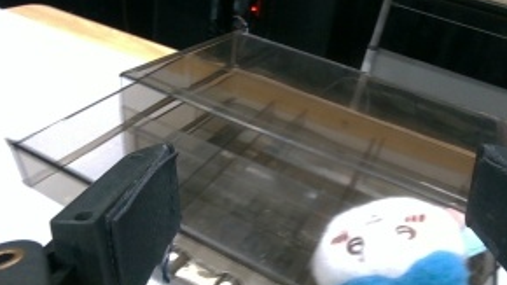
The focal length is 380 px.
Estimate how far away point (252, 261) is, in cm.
14.1
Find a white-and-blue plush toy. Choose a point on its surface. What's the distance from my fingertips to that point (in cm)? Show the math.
Where the fingertips would meet: pixel (323, 175), depth ≈ 11.2 cm
White-and-blue plush toy: pixel (390, 271), depth ≈ 14.5 cm
Ahead = object depth - fingertip depth = 14.5 - 11.2 = 3.3 cm
Right of the fingertips ≈ 2.8 cm
Down from the fingertips ≈ 3.9 cm
Straight-line distance = √(ahead² + right² + down²) = √(3.3² + 2.8² + 3.9²) = 5.8 cm
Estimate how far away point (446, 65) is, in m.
1.660
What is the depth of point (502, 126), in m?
0.263
